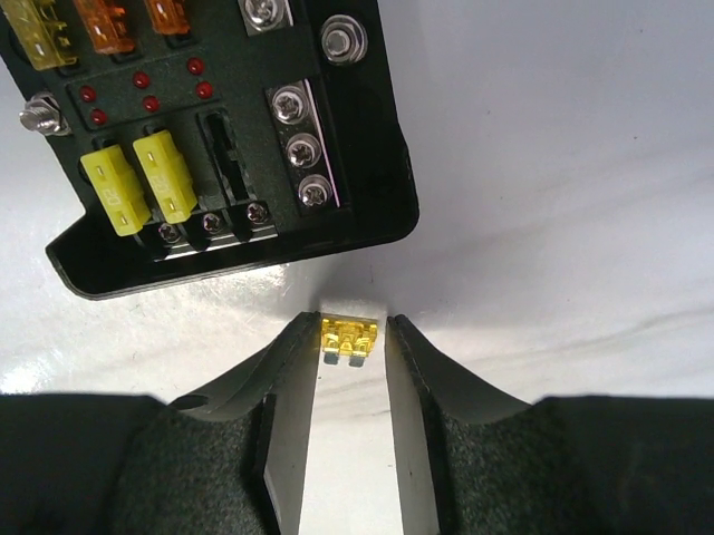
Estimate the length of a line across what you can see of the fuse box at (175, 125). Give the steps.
Actual size ≈ 8.2 cm
Opposite edges: (53, 149), (390, 83)
Apparent size = √((390 - 53)² + (149 - 83)²) = 343 px
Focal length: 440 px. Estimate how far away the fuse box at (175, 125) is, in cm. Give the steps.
Depth = focal length · actual size / apparent size = 440 · 8.2 / 343 = 10.5 cm
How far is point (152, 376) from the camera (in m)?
0.161
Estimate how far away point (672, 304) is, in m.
0.144
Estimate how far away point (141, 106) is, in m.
0.094
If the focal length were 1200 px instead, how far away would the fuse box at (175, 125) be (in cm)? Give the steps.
Depth = focal length · actual size / apparent size = 1200 · 8.2 / 343 = 28.7 cm
